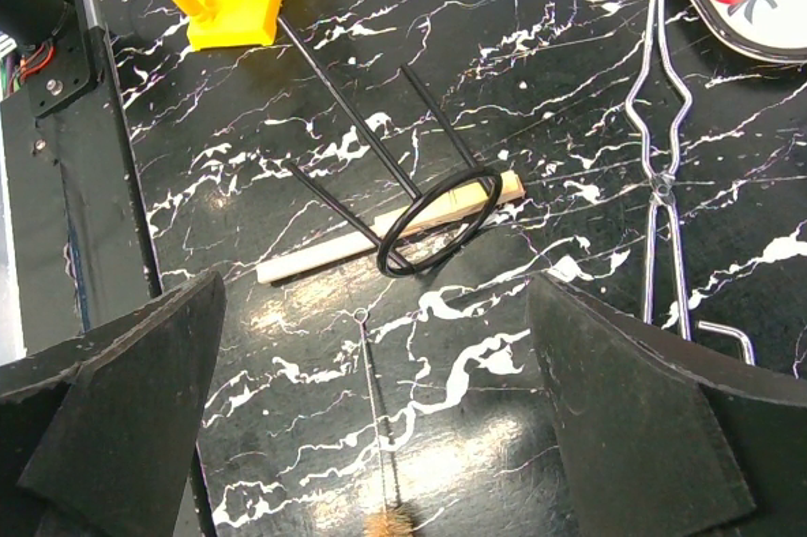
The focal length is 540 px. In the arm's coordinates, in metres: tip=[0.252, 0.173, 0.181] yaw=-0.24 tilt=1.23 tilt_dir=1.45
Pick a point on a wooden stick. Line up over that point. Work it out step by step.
Wooden stick: at (466, 199)
Going straight down, the gripper lands at: (469, 346)
Offset right in the picture ≈ 0.007 m
Offset up in the picture ≈ 0.082 m
Picture right, in the arm's axes = (cos(yaw), sin(yaw)) = (cos(-0.24), sin(-0.24)) = (0.971, -0.238)
Picture up, in the arm's axes = (-sin(yaw), cos(yaw)) = (0.238, 0.971)
Move = offset right × picture right + offset up × picture up = 0.007 × (0.971, -0.238) + 0.082 × (0.238, 0.971) = (0.026, 0.078) m
Target = tip + move = (0.252, 0.173) + (0.026, 0.078) = (0.278, 0.251) m
Length of the move = √(0.026² + 0.078²) = 0.082 m
Already lined up (within 0.02 m)? 0.082 ≥ 0.02, so no
